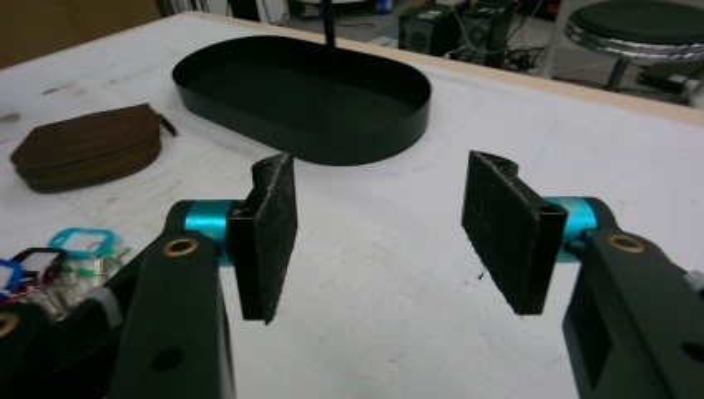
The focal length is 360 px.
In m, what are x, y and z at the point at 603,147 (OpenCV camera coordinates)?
(0.207, -0.043, 0.295)

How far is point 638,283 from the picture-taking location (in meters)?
0.061

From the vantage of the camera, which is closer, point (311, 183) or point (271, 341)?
point (271, 341)

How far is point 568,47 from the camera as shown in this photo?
78.70 inches

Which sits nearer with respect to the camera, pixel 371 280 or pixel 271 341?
pixel 271 341

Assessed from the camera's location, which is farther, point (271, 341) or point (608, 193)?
point (608, 193)

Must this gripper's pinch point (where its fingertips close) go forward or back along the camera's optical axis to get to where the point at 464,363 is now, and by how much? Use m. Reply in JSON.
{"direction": "forward", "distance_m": 0.062}

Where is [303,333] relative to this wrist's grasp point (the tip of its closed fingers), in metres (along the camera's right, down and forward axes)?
(-0.035, 0.064, 0.078)

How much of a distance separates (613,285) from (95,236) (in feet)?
0.936

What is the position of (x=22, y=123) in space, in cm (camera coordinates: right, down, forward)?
(-35.2, -8.0, 38.3)

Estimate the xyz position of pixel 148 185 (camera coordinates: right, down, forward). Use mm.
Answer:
(-164, -11, 291)

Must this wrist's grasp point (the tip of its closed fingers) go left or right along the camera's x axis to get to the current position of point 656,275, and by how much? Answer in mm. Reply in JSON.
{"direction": "right", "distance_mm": 45}

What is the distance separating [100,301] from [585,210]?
0.105 metres

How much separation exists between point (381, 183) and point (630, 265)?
0.701 feet

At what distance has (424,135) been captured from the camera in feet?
1.054

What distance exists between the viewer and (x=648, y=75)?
164.4 cm

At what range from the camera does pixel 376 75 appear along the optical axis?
1.281ft

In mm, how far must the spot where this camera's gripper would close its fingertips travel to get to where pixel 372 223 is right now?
134

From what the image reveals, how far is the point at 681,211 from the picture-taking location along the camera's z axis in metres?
0.237

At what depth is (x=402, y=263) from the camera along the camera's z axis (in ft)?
0.720

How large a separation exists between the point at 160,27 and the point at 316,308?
0.629m

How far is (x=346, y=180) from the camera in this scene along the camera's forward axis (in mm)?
281

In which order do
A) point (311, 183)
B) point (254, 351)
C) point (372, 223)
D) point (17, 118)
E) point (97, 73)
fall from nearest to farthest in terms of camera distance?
1. point (254, 351)
2. point (372, 223)
3. point (311, 183)
4. point (17, 118)
5. point (97, 73)

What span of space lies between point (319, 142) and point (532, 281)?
8.72 inches

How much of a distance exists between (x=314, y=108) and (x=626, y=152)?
0.276 metres

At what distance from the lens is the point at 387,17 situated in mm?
2633

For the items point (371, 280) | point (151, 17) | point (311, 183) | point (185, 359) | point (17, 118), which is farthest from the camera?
point (151, 17)
